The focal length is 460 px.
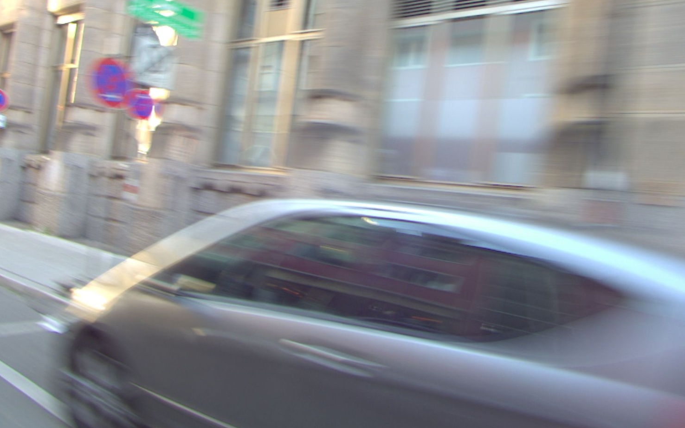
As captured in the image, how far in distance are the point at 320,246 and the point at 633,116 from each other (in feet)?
10.2

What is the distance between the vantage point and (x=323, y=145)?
19.9ft

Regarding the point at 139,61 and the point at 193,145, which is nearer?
the point at 139,61

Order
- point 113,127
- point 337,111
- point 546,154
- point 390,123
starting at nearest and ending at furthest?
point 546,154 → point 337,111 → point 390,123 → point 113,127

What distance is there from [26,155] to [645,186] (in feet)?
42.9

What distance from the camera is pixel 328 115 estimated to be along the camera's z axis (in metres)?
6.23

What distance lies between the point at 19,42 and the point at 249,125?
321 inches

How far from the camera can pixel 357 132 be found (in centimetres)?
626

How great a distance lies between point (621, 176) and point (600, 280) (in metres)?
3.22

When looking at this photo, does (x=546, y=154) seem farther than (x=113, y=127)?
No

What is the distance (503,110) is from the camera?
587 cm

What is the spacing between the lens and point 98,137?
9.88 meters

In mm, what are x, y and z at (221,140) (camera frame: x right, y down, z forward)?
(-2265, -1326, 8441)

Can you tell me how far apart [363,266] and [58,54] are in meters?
12.4

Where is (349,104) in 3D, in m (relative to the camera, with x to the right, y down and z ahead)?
(0.09, -1.46, 6.30)

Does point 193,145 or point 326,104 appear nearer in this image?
point 326,104

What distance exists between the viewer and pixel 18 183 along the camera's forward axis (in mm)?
11542

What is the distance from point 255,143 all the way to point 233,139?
0.57m

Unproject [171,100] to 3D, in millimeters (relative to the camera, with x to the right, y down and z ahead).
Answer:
(-3066, -1949, 7996)

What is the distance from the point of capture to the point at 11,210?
11.5 m

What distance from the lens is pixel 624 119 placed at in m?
4.35

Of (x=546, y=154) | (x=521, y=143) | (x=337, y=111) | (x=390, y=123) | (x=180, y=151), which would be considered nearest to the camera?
(x=546, y=154)

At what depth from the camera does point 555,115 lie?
17.3 ft
